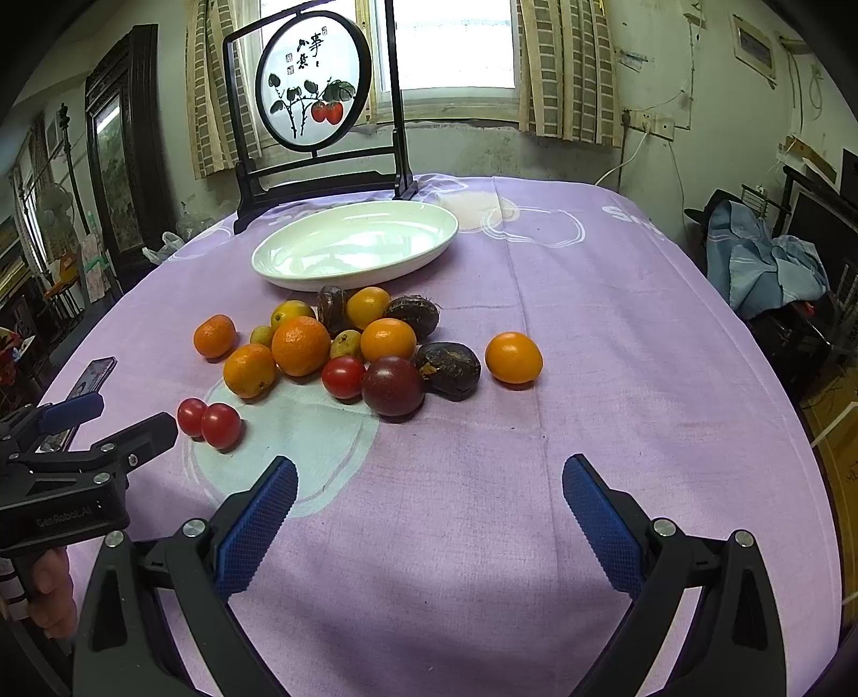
**What distance separates the orange fruit @ <302, 342> from the camera? Report lengths in mm. Format: JSON**
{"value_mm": 221}

**Do you know how wide the dark fruit @ <448, 366> is? Report lengths in mm. Format: JSON**
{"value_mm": 42}

**Who's closer to the camera, the dark fruit @ <448, 366> or the white oval plate @ <355, 245>? Format: JSON**
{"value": "dark fruit"}

